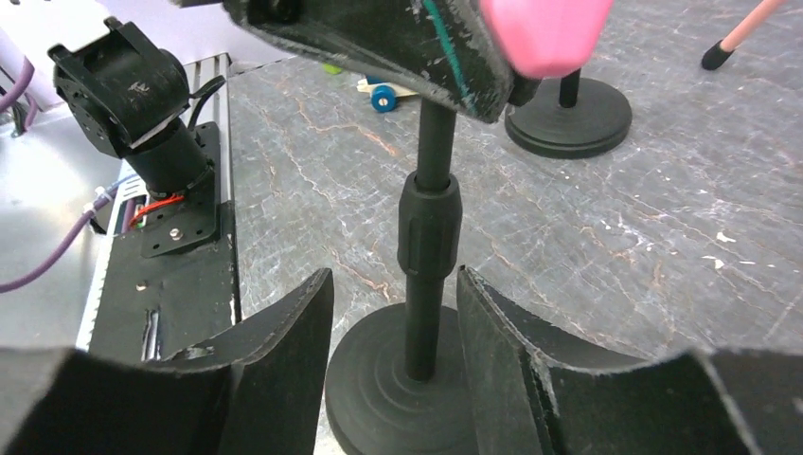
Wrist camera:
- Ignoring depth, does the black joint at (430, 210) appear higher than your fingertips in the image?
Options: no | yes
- yes
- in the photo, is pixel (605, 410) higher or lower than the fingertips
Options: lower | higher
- lower
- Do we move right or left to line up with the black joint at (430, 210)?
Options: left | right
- right
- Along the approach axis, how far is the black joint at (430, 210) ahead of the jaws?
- 0.5 inches
